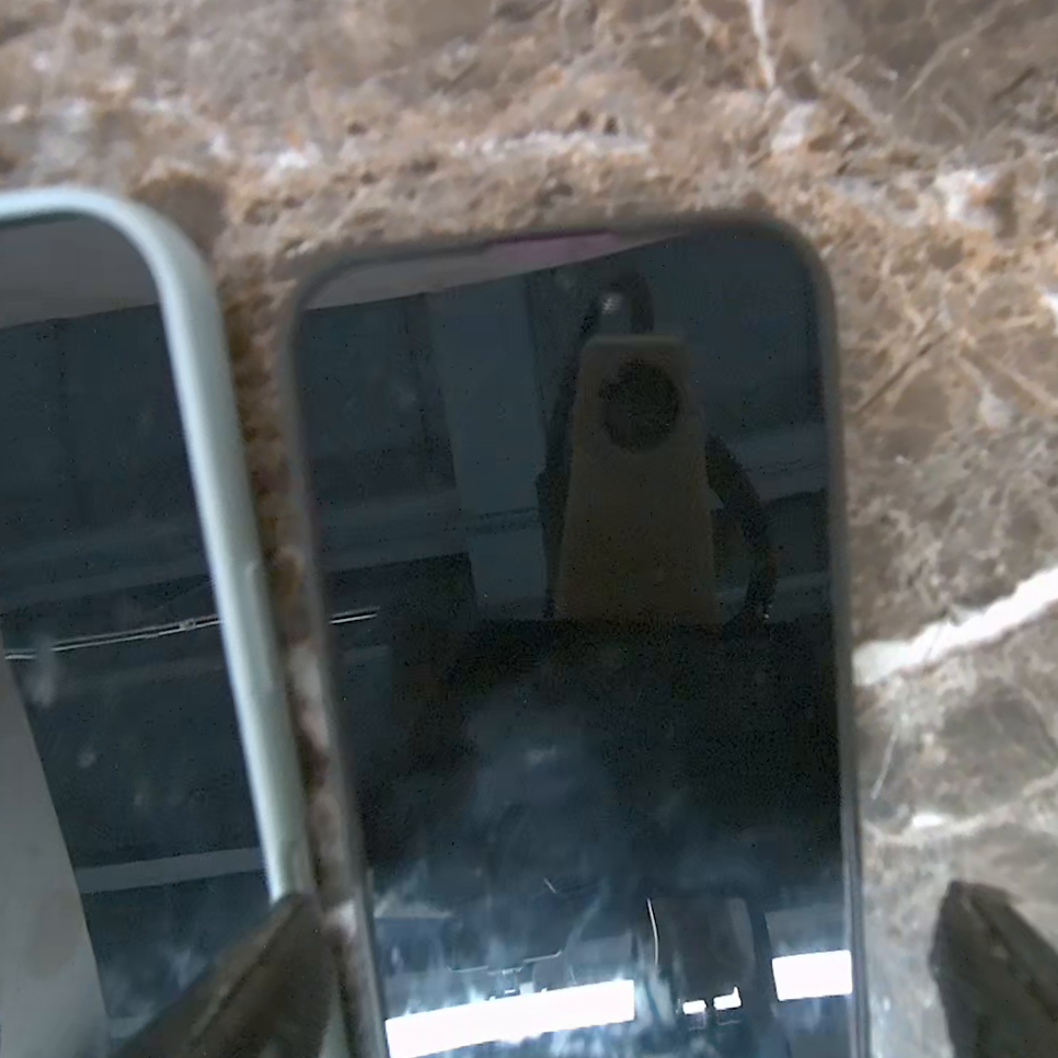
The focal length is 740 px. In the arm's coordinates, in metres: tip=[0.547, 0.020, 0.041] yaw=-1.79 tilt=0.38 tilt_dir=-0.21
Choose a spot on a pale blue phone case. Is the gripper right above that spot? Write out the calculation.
Pale blue phone case: pixel (221, 452)
Where the gripper would land: (629, 849)
Gap right in the picture ≈ -0.053 m
Gap up in the picture ≈ 0.058 m
Picture right, in the arm's axes = (cos(yaw), sin(yaw)) = (cos(-1.79), sin(-1.79)) = (-0.217, -0.976)
Picture up, in the arm's axes = (-sin(yaw), cos(yaw)) = (0.976, -0.217)
Move = gap right × picture right + gap up × picture up = -0.053 × (-0.217, -0.976) + 0.058 × (0.976, -0.217) = (0.068, 0.039) m
New position = tip + move = (0.547, 0.020) + (0.068, 0.039) = (0.615, 0.059) m
Length of the move = √(0.068² + 0.039²) = 0.078 m
Lined up (within 0.02 m)? 0.078 ≥ 0.02, so no
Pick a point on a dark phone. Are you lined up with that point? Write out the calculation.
Dark phone: pixel (585, 600)
Where the gripper would land: (629, 849)
Gap right in the picture ≈ -0.006 m
Gap up in the picture ≈ 0.038 m
Picture right, in the arm's axes = (cos(yaw), sin(yaw)) = (cos(-1.79), sin(-1.79)) = (-0.217, -0.976)
Picture up, in the arm's axes = (-sin(yaw), cos(yaw)) = (0.976, -0.217)
Move = gap right × picture right + gap up × picture up = -0.006 × (-0.217, -0.976) + 0.038 × (0.976, -0.217) = (0.038, -0.002) m
New position = tip + move = (0.547, 0.020) + (0.038, -0.002) = (0.585, 0.018) m
Length of the move = √(0.038² + (-0.002)²) = 0.038 m
Lined up (within 0.02 m)? 0.038 ≥ 0.02, so no
